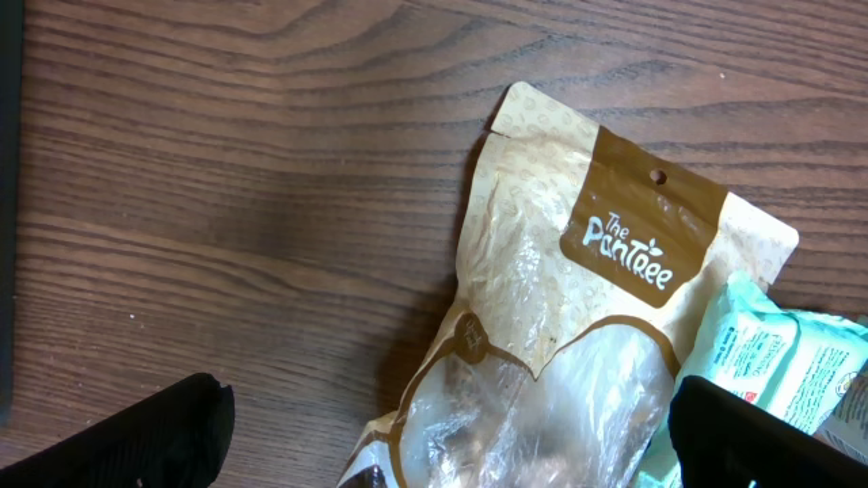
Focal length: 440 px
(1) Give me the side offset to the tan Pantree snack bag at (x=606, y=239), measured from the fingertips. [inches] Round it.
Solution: About 3 in to the right, I think.
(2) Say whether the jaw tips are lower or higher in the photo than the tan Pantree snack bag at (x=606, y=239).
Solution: In the photo, the jaw tips appear lower than the tan Pantree snack bag at (x=606, y=239).
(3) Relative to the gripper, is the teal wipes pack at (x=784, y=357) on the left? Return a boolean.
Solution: false
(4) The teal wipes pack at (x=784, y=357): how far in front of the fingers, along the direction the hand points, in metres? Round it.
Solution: I'd say 0.07 m.
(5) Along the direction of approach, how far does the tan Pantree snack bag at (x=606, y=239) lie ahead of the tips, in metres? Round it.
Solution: 0.09 m in the pointing direction.
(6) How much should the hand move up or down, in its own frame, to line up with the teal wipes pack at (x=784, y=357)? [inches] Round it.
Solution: Move the gripper 2 in down.
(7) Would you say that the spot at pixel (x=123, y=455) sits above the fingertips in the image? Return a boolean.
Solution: False.
